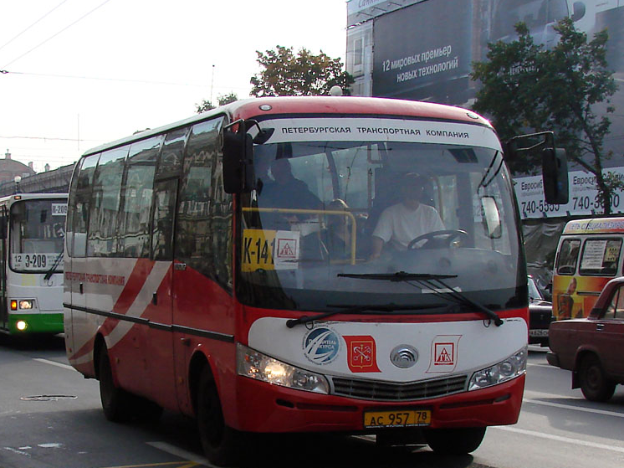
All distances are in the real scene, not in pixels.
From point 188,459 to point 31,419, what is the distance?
11.4 feet

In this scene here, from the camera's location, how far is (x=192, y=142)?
9.70 metres

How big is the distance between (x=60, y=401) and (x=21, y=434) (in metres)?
2.85

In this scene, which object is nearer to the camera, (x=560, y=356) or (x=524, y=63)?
(x=560, y=356)

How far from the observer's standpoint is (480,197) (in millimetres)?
8647

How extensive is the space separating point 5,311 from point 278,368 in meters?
16.1

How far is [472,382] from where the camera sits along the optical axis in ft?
26.9

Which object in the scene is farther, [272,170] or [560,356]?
[560,356]

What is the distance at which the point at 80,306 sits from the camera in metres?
12.9

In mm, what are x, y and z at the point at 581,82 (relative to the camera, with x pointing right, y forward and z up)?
(10742, 43860, 6029)

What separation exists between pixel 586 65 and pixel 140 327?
36703 mm

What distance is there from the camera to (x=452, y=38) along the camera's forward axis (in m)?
56.6

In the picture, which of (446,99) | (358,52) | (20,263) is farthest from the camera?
(358,52)

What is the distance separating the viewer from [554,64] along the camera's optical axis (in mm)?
43579

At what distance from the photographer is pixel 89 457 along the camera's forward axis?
31.7ft

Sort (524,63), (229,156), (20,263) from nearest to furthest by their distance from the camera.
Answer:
(229,156) → (20,263) → (524,63)

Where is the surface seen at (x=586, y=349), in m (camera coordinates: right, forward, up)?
(3.59, 14.41, -1.51)

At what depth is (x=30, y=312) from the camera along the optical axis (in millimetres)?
22397

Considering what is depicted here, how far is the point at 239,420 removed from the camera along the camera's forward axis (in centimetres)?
805

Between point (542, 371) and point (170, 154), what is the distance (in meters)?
10.3

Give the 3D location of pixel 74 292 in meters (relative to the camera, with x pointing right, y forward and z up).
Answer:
(-2.83, 13.15, -0.70)

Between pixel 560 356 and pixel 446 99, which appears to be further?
pixel 446 99

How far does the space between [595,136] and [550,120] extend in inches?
74.9
